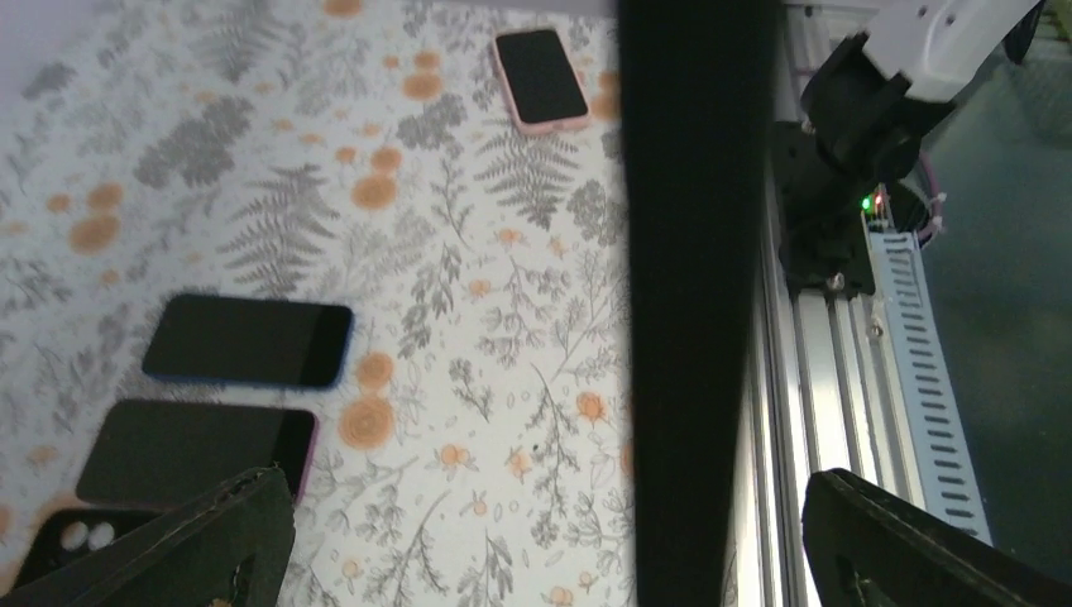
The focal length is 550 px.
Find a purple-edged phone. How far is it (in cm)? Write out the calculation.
Position in the image: (172, 448)
Endpoints: (91, 452), (308, 463)
Apparent span = sqrt((308 - 91)^2 + (463 - 452)^2) = 217 px
True span: about 14.9 cm
Depth = focal length * true span / apparent span = 550 * 14.9 / 217 = 37.8 cm
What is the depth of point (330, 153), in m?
0.519
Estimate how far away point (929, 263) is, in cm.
47.5
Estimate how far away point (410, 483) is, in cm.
37.5
